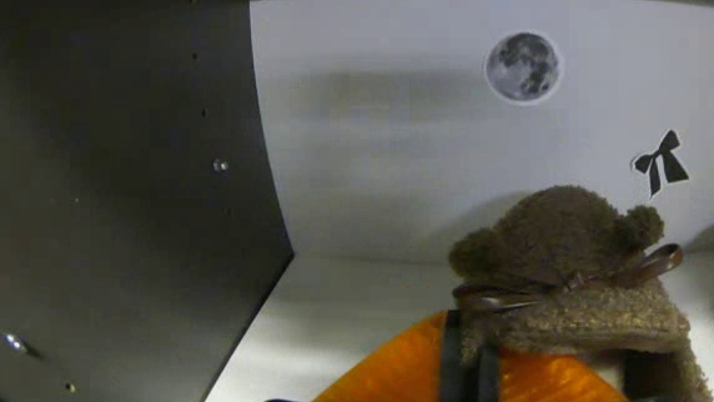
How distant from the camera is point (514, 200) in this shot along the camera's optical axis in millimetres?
223

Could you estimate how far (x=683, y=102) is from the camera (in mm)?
158

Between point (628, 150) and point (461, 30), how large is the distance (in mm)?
123

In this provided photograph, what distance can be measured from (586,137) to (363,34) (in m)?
0.14

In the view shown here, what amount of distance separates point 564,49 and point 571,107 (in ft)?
0.12

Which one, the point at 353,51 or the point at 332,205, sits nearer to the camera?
the point at 353,51

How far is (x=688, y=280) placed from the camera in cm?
20.0

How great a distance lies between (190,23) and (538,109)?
0.18 m

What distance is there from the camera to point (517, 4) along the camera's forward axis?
0.16m

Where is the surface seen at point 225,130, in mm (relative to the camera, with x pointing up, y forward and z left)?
(40, 209, 74)

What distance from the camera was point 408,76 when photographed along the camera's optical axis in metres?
0.20

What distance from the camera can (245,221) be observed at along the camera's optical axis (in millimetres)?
237

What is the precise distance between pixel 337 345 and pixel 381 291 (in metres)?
0.06

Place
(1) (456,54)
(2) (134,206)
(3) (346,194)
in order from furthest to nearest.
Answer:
(3) (346,194), (1) (456,54), (2) (134,206)

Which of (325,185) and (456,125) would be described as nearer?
(456,125)

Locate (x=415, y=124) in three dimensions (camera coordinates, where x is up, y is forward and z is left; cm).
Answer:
(4.8, 21.3, -3.1)

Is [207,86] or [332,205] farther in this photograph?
[332,205]

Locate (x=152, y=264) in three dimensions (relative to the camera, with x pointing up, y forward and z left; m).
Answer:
(-0.035, 0.161, 0.093)

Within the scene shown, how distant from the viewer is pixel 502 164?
211 mm

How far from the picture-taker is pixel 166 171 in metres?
0.17

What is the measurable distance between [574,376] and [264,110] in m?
0.22

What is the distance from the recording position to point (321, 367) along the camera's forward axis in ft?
0.68

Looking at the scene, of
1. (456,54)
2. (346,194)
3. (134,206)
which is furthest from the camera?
(346,194)
